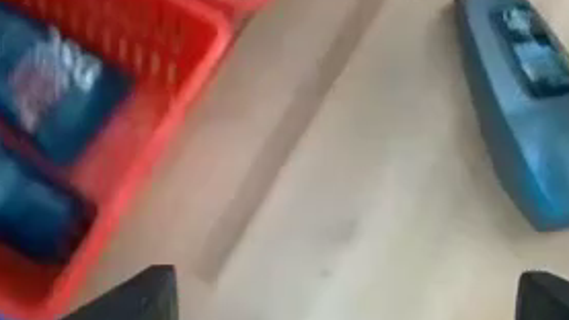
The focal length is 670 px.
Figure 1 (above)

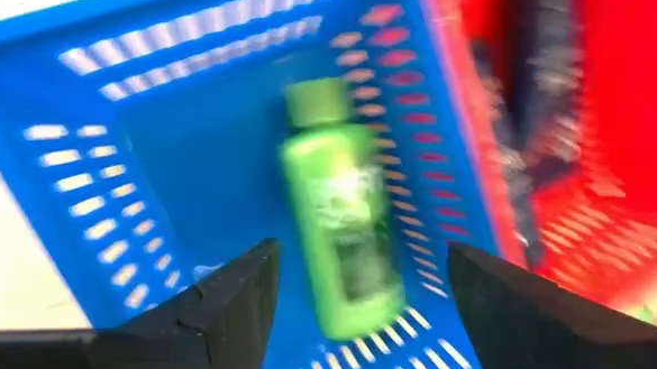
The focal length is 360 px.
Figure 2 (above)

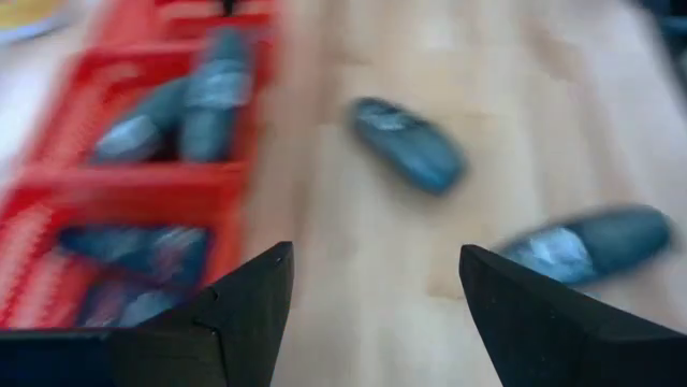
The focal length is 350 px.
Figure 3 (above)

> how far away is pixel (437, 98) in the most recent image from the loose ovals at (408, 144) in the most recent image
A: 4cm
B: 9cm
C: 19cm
B
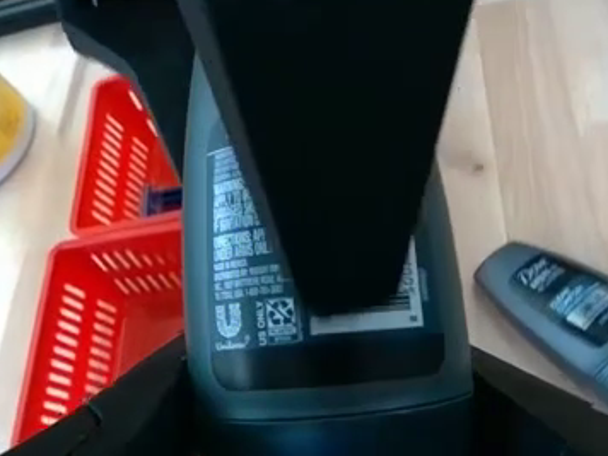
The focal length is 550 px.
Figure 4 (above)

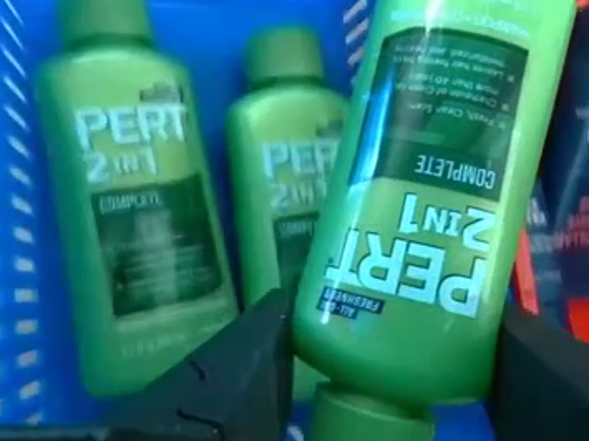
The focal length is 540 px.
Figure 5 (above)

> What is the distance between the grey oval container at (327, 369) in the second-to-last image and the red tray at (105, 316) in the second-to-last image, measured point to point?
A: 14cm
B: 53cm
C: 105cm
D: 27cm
D
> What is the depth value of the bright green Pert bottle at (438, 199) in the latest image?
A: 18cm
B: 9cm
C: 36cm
B
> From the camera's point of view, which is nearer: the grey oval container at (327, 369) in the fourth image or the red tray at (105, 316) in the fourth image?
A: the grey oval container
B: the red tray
A
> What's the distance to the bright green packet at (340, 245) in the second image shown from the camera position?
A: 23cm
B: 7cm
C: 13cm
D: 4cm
C
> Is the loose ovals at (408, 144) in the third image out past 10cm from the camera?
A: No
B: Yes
B
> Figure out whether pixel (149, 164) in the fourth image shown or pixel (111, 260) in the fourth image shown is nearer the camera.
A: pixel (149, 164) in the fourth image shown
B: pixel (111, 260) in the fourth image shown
B
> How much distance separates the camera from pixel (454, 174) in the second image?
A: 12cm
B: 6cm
A
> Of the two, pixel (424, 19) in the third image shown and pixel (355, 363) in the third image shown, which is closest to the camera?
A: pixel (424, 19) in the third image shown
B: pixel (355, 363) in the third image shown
B
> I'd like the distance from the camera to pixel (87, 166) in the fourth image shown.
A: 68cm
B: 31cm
B
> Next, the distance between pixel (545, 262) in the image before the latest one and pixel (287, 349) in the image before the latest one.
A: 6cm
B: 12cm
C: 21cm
C
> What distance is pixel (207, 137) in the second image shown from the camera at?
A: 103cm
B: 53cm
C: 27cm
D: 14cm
D
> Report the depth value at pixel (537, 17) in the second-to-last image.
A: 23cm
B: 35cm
B
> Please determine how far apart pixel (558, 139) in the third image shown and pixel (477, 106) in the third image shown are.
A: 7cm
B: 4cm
A
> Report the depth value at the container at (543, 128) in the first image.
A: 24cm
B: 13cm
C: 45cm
A
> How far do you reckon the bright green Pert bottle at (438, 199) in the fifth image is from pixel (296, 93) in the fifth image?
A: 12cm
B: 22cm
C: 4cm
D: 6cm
D
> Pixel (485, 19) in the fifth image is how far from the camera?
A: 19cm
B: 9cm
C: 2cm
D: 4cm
B
